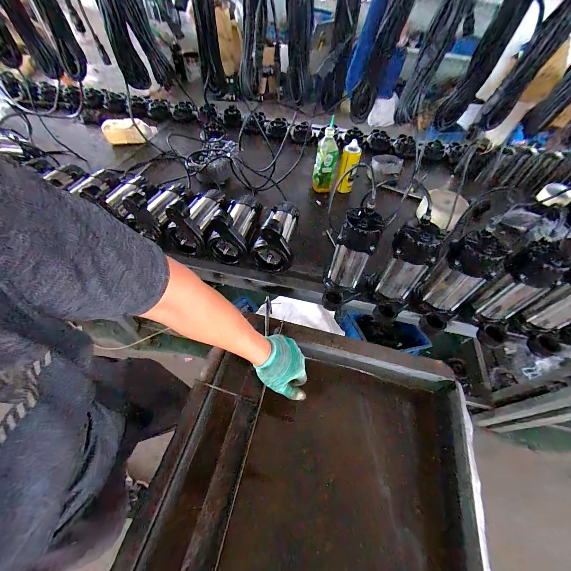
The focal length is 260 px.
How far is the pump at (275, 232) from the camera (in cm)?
75.7
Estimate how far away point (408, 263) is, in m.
0.590
